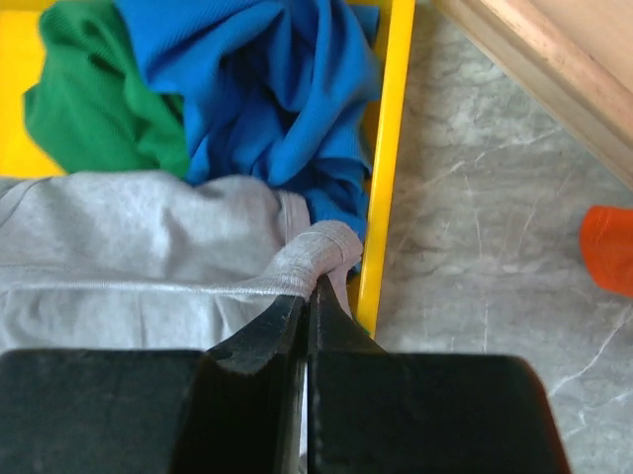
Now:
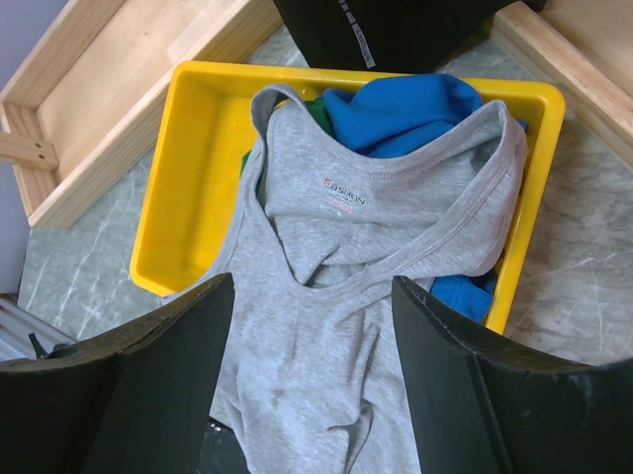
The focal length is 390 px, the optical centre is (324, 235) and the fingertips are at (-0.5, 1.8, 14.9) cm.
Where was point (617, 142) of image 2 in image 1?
[476, 24]
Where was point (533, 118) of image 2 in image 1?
[383, 4]
